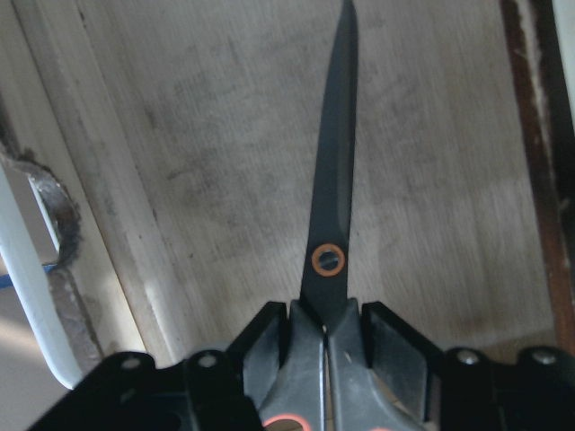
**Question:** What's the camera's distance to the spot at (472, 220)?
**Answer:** 20.9 centimeters or so.

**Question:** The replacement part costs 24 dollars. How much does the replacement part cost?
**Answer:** 24 dollars

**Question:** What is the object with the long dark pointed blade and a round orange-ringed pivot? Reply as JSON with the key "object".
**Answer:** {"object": "scissors"}

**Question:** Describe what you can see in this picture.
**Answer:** A gripper's two dark fingers are at the handle end of a closed pair of dark-bladed scissors, above a worn, greyish-brown surface.

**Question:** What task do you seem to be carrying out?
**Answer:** You seem to be gripping or picking up an item by its handle end.

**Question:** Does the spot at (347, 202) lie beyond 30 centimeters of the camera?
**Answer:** nope

